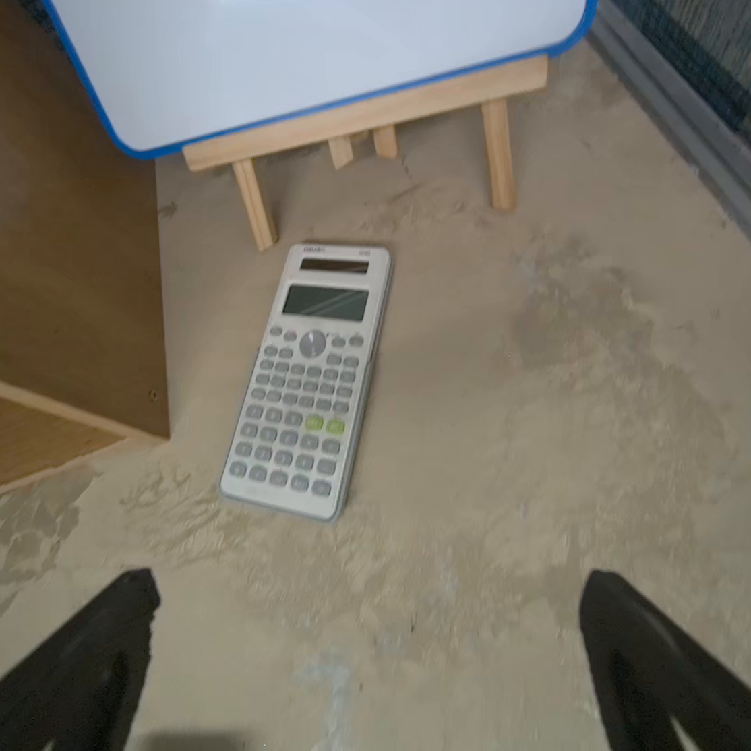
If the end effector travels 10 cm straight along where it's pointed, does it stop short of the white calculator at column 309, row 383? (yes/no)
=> yes
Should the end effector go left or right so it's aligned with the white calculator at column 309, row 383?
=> left
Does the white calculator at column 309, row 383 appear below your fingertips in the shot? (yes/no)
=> no
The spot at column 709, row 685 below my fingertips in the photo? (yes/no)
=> yes
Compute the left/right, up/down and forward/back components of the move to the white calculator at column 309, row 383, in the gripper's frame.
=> 3.9 cm left, 6.5 cm down, 19.0 cm forward
